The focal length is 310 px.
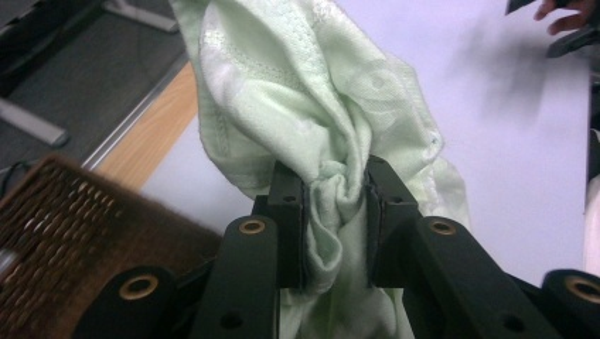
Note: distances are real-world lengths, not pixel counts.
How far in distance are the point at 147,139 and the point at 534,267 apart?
1.708ft

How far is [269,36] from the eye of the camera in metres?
0.096

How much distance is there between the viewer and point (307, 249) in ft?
0.292

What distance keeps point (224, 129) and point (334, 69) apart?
46 mm

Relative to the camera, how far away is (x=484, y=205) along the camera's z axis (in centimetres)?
35.6

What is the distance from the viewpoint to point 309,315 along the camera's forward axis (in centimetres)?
9.5

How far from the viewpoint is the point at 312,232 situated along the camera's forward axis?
9.2 cm

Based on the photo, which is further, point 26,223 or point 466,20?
point 466,20

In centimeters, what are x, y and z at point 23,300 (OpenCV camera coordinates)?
(-28.6, 13.5, 31.6)

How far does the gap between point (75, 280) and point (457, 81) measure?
560mm

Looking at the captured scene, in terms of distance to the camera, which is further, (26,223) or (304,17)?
(26,223)

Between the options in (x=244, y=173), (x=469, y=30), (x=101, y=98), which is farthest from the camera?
(x=101, y=98)

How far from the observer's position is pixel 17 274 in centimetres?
30.8

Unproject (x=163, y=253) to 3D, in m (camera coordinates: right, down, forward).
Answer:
(-0.159, 0.097, 0.355)

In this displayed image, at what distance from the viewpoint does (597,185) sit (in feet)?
1.239

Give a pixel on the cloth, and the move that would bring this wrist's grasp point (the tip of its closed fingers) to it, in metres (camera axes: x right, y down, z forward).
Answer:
(312,106), offset (-0.006, -0.028, -0.012)

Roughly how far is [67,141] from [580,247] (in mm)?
1585

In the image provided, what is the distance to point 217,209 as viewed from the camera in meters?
0.379
